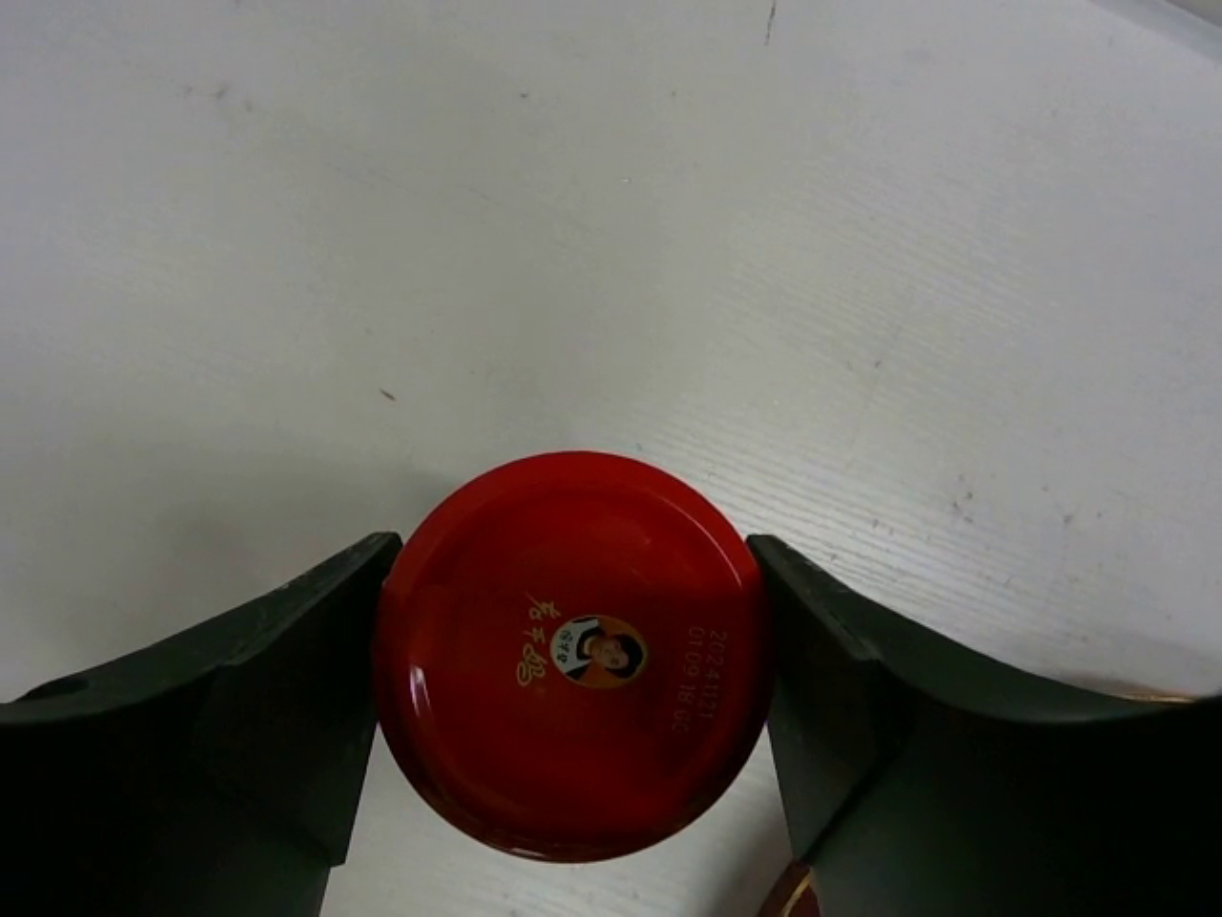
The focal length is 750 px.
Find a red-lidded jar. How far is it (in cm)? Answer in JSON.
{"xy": [573, 660], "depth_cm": 11.9}
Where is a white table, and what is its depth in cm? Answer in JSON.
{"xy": [860, 232], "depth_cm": 27.5}
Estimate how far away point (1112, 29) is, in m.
0.29
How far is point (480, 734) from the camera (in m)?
0.12
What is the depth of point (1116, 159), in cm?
28.9
